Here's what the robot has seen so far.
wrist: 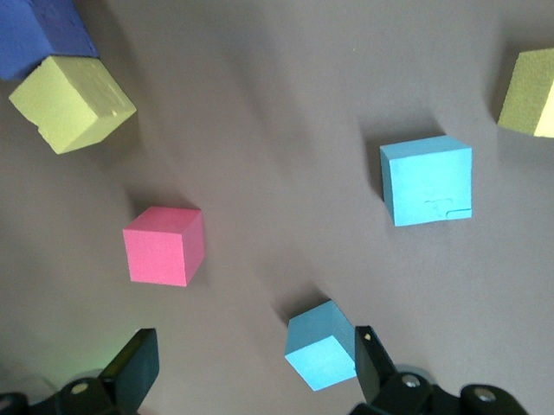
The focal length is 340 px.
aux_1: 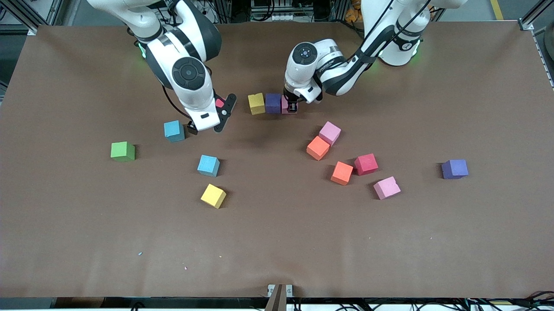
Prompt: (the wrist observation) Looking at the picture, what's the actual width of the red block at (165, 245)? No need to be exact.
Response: Around 79 mm across.

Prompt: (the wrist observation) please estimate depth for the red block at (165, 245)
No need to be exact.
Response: Roughly 318 mm from the viewpoint.

